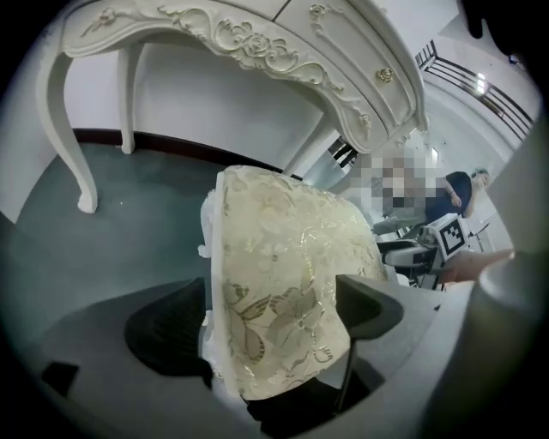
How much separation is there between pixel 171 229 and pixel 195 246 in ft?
0.36

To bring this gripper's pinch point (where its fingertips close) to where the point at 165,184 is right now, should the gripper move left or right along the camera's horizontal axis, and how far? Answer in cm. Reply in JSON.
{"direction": "left", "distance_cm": 49.5}

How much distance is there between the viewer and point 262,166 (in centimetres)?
78.8

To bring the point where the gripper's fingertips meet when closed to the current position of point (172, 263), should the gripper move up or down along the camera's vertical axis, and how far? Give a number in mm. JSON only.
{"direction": "down", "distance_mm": 103}

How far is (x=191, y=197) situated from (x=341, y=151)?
4.60 meters

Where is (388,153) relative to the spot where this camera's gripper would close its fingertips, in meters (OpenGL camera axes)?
(0.359, 0.258, -0.201)

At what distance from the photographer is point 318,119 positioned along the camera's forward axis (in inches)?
22.58

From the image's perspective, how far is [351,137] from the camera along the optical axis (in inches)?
9.65

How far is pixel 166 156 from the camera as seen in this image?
0.54 m

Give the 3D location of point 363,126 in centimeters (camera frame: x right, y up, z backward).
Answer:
(19.8, 20.3, -21.8)

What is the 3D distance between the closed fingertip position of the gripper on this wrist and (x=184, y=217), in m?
0.51

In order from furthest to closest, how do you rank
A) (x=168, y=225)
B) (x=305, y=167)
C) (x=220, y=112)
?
(x=305, y=167) → (x=220, y=112) → (x=168, y=225)

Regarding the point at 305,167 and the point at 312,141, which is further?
the point at 305,167

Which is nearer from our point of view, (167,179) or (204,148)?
(167,179)

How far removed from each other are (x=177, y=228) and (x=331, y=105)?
1.940ft

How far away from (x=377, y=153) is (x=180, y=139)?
0.85 m

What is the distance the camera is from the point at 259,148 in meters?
0.69

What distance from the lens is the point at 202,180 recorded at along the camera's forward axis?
1.948 feet

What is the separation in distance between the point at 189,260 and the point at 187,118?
2.052ft

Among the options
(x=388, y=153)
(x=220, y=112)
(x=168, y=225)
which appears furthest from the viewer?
(x=220, y=112)

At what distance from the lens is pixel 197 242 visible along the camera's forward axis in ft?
1.45

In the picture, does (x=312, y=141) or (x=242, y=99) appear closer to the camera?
(x=242, y=99)

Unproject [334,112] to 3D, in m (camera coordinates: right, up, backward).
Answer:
(0.126, 0.219, -0.212)

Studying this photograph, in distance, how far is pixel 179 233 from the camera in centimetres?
41.9

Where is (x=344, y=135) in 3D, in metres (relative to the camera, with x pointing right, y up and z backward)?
(0.163, 0.189, -0.248)

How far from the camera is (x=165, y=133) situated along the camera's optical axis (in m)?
0.47

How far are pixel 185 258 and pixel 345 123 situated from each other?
0.60 metres
